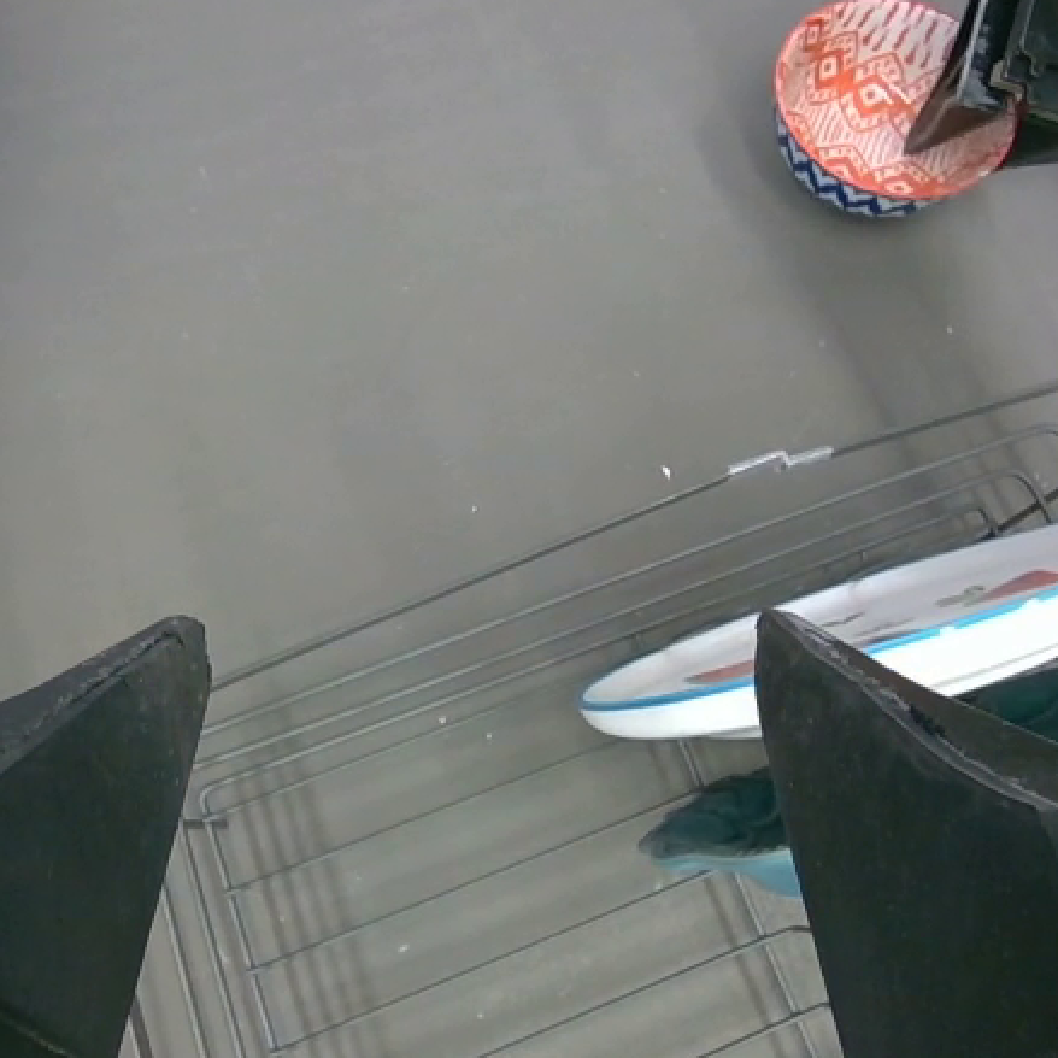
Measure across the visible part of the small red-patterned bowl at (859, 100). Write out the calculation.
True size ≈ 11.2 cm
Opposite edges: (817, 12), (942, 198)
Size in pixels = √((942 - 817)² + (198 - 12)²) = 224 px
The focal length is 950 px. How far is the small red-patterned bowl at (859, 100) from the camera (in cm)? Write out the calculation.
Depth = focal length · true size / size in pixels = 950 · 11.2 / 224 = 47.5 cm
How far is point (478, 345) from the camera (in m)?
0.463
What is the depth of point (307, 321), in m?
0.465
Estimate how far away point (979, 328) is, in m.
0.473
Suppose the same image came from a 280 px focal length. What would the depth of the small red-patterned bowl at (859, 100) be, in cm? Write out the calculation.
Depth = focal length · true size / size in pixels = 280 · 11.2 / 224 = 14.0 cm
